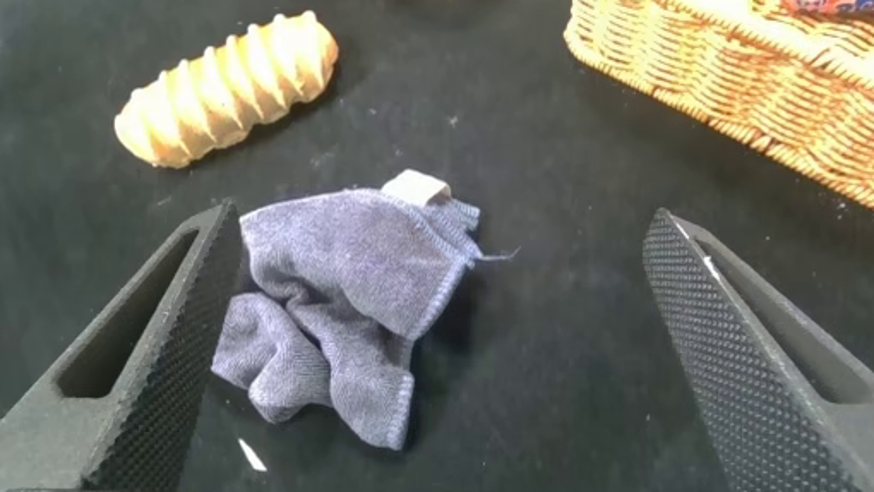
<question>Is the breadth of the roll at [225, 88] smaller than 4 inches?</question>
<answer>Yes.</answer>
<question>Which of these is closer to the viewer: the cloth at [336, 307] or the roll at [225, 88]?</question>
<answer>The cloth.</answer>
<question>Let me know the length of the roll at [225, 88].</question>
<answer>144 millimetres.</answer>
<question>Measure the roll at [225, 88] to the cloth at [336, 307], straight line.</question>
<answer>166 millimetres.</answer>
